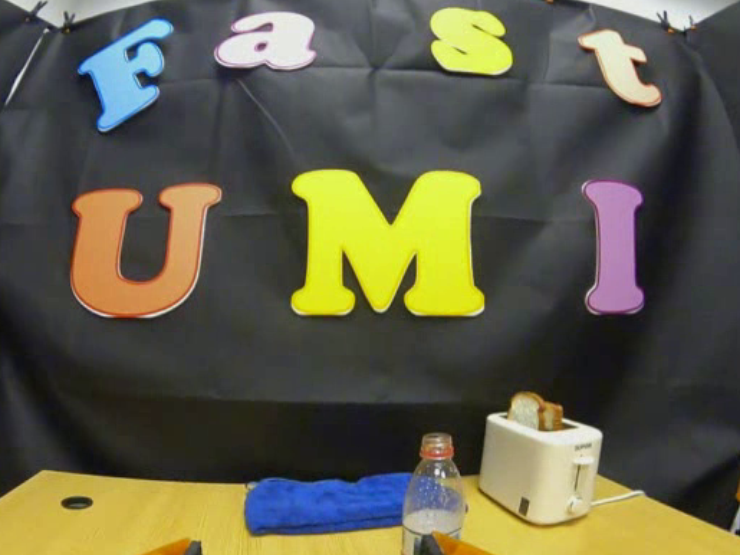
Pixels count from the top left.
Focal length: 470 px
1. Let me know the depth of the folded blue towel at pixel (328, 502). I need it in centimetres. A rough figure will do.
59
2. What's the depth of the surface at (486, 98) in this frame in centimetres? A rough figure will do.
88
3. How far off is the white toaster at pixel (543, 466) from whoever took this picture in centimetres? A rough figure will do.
55
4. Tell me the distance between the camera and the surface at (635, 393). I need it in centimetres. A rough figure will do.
76
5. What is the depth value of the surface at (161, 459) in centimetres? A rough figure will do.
70
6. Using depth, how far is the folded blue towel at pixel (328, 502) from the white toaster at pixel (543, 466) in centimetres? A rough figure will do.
32
